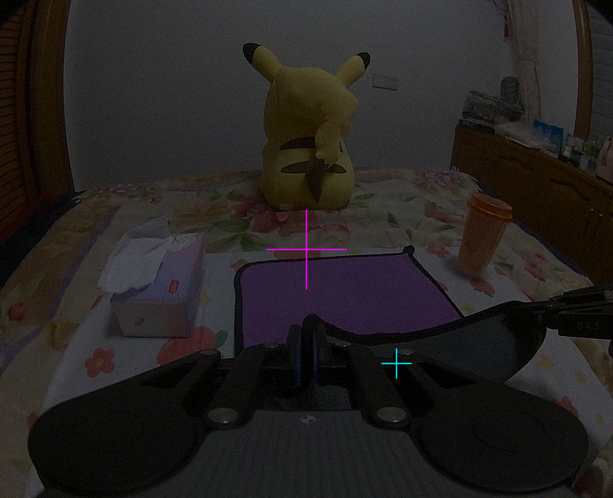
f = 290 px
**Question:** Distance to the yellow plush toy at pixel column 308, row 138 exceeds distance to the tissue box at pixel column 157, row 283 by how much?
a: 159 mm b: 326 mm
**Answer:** b

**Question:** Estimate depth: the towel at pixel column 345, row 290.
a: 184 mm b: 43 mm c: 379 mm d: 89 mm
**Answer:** c

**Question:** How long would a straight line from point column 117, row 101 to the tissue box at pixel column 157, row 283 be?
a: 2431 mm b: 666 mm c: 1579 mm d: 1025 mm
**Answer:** c

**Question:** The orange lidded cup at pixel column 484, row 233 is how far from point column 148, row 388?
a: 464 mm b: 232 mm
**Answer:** a

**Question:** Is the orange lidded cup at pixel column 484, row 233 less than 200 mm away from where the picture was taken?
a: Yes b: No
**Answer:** b

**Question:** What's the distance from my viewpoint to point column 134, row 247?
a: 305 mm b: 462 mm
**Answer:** a

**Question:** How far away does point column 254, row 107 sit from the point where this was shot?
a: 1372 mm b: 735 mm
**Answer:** a

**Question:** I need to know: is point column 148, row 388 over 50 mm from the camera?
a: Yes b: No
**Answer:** a

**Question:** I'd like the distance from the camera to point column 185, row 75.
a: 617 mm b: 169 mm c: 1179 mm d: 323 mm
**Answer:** c

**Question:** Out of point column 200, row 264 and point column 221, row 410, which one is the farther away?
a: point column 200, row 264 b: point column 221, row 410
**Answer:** a

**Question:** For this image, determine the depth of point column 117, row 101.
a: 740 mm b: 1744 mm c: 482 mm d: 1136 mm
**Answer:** d

